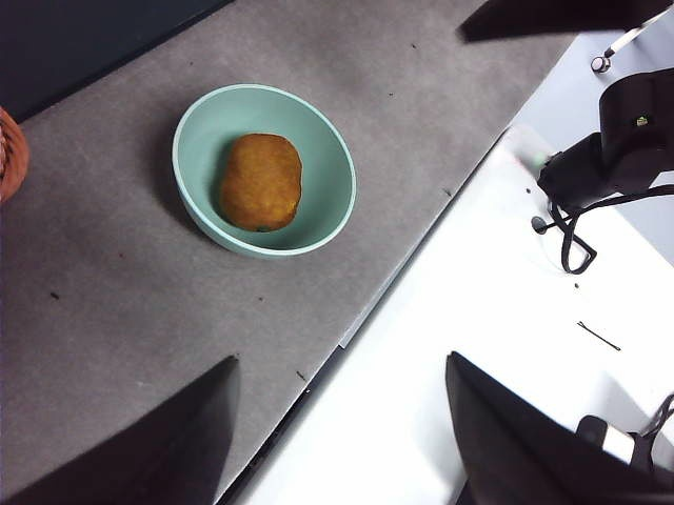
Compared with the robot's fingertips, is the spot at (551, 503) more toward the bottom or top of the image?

bottom

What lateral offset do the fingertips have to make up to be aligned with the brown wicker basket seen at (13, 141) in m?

0.166 meters to the left

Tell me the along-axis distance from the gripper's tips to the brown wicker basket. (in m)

0.137 meters

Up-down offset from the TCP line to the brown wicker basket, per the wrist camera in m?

0.040 meters up

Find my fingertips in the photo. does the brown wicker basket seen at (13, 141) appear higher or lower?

higher

